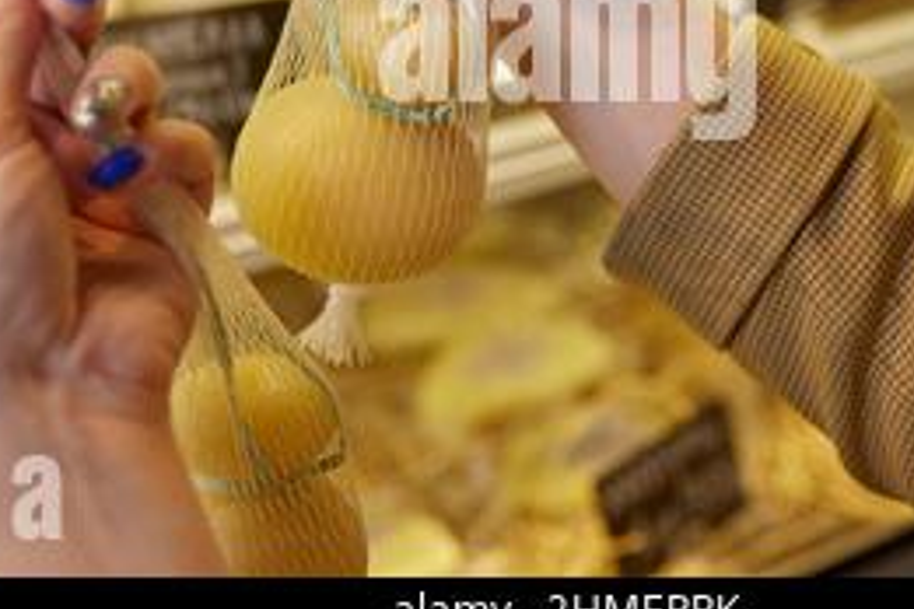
Operator: depth of pixel <432, 12>
Robot: 97.2 cm
Operator: The jacket cuff @ <744, 190> and the mesh net bag @ <232, 372>: distance?
Robot: 23.8 cm
Operator: What's the distance from my viewpoint to the pale yellow cheese ball @ <355, 187>?
Robot: 96.0 cm
Operator: How much distance lies between pixel <621, 8> and the pale yellow cheese ball @ <355, 187>, point to point?
Robot: 17.5 cm
Operator: Is the mesh net bag @ <232, 372> at less than 190 cm from the camera?
Robot: Yes
Operator: What's the 3D distance pixel <309, 218> to pixel <803, 302>?
Robot: 22.5 cm
